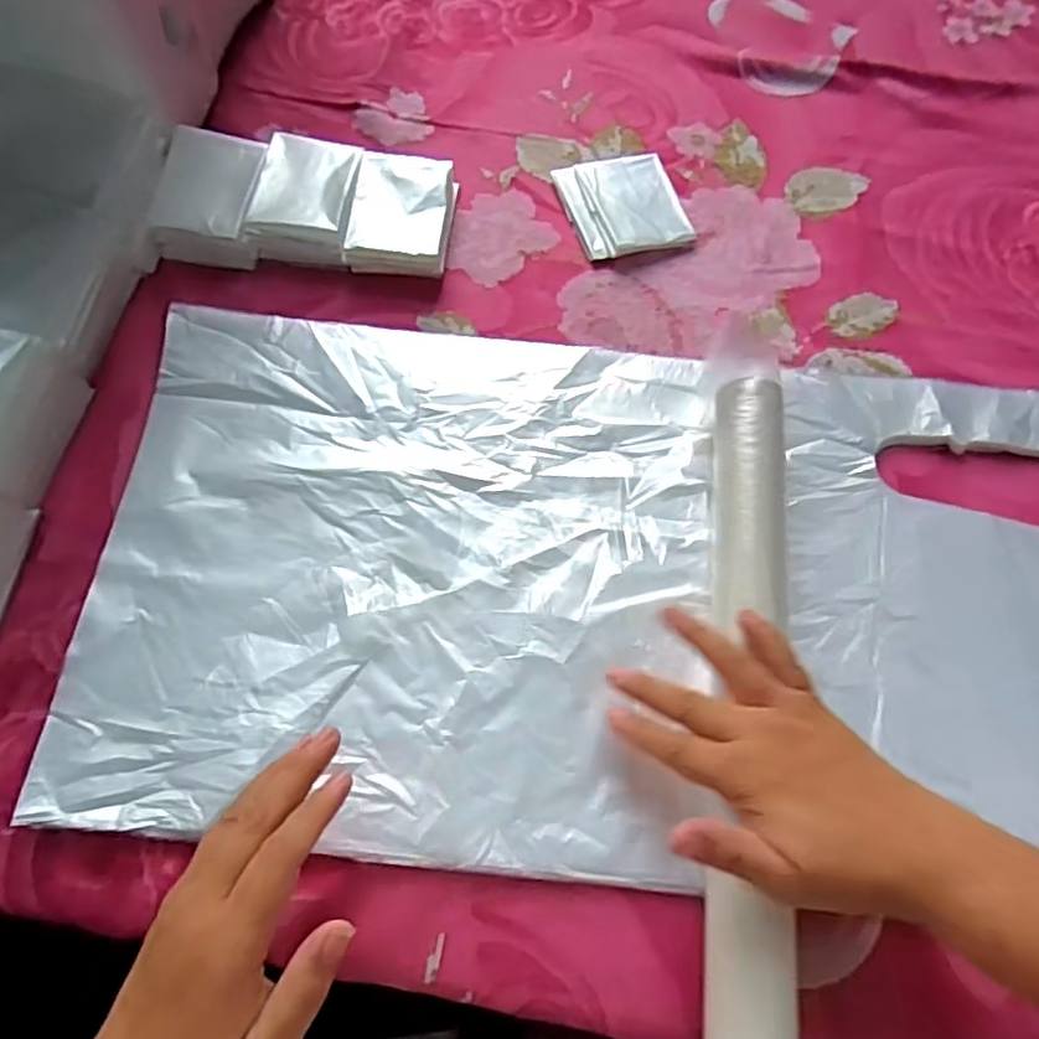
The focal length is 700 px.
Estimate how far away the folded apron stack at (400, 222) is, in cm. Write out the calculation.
Edges: (410, 156), (391, 275)
Actual size ≈ 8.4 cm
Apparent size = √((410 − 391)² + (275 − 156)²) = 121 px
Distance = focal length × actual size / apparent size = 700 × 8.4 / 121 = 48.6 cm
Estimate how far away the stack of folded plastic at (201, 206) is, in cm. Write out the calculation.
Edges: (208, 130), (208, 266)
Actual size ≈ 9.4 cm
Apparent size = 266 − 130 = 136 px
Distance = focal length × actual size / apparent size = 700 × 9.4 / 136 = 48.4 cm
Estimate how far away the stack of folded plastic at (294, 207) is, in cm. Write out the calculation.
Edges: (309, 137), (288, 262)
Actual size ≈ 8.9 cm
Apparent size = √((309 − 288)² + (262 − 137)²) = 127 px
Distance = focal length × actual size / apparent size = 700 × 8.9 / 127 = 49.1 cm
